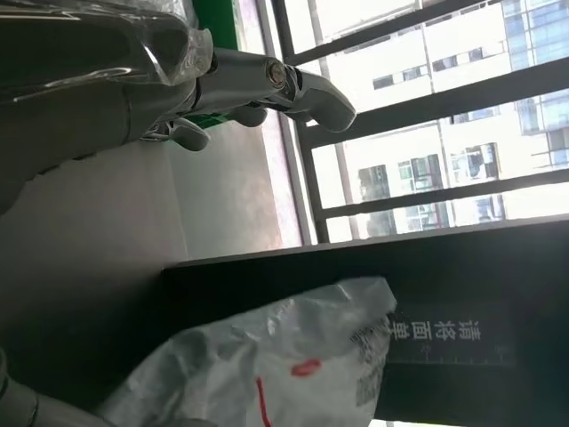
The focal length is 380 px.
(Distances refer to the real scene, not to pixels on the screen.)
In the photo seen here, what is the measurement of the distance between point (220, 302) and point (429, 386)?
20.0 centimetres

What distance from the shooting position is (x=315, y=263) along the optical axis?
0.340m

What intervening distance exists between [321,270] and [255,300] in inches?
2.95

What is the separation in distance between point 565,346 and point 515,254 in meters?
0.068

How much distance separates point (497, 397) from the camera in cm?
29.1

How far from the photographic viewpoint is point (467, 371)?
298 mm

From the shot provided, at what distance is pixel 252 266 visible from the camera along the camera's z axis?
0.366 meters

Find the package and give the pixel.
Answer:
[276,365]

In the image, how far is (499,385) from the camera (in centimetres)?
29.0

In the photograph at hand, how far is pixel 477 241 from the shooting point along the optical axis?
0.940 ft

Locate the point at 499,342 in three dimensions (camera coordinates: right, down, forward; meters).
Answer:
(0.154, 0.093, 0.287)

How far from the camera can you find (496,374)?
11.41 inches

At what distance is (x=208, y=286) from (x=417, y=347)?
201 millimetres

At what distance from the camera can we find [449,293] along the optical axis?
29.7 centimetres

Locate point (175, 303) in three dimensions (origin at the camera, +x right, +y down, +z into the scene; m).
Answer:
(-0.118, 0.098, 0.406)
